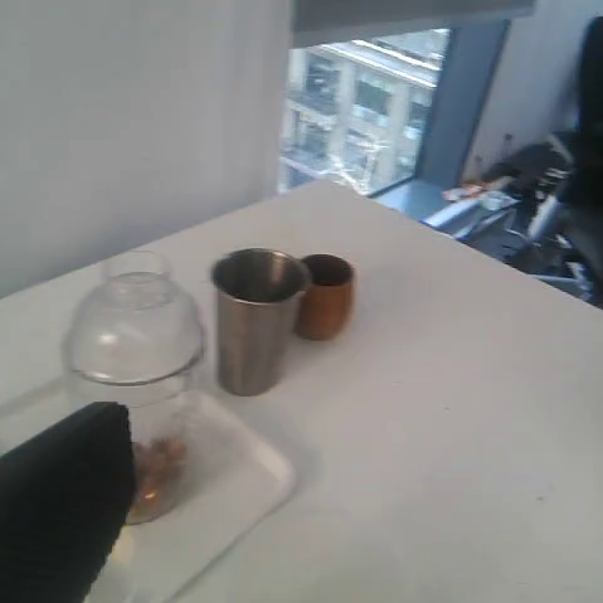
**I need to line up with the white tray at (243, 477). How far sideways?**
left: 10.8 centimeters

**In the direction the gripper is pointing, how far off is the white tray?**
33.2 centimeters

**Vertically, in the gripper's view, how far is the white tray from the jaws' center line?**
down: 27.5 centimeters

